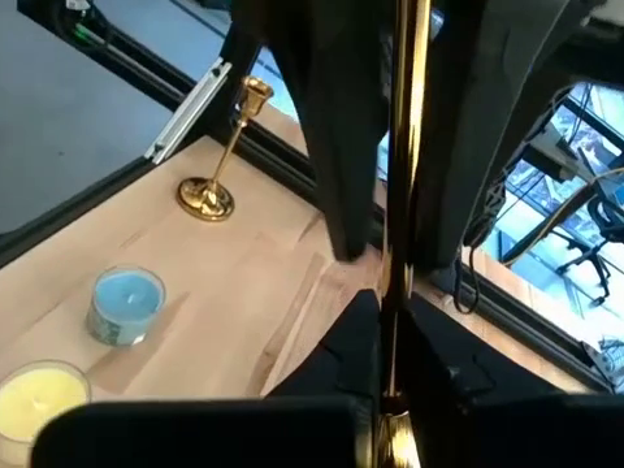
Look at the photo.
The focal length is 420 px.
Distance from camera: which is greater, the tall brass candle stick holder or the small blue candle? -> the tall brass candle stick holder
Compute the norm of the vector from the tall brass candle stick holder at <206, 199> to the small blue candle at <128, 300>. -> 18.5 centimetres
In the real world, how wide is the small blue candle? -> 4.8 centimetres
